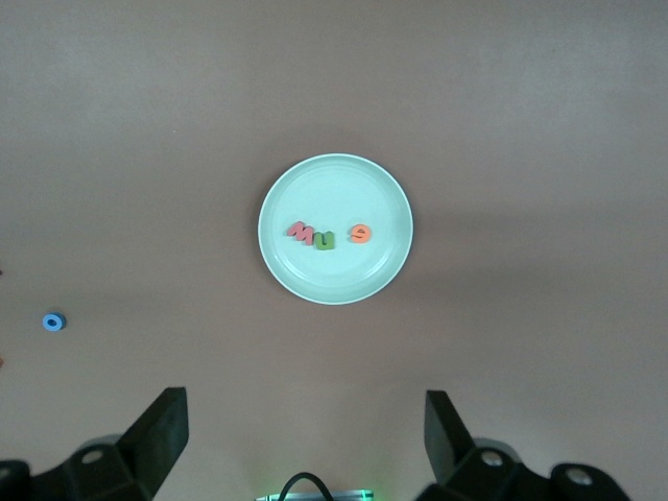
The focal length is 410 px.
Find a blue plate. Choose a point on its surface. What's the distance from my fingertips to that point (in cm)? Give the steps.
Where the fingertips would meet: at (309, 399), depth ≈ 16.4 cm
Blue plate: at (337, 192), depth ≈ 52.2 cm
Ahead = object depth − fingertip depth = 52.2 − 16.4 = 35.8 cm
Right of the fingertips ≈ 1.2 cm
Down from the fingertips ≈ -13.7 cm
Total distance = √(ahead² + right² + down²) = √(35.8² + 1.2² + (-13.7)²) = 38.4 cm
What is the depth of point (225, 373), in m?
0.59
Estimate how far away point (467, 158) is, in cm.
52.7
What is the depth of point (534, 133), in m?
0.52
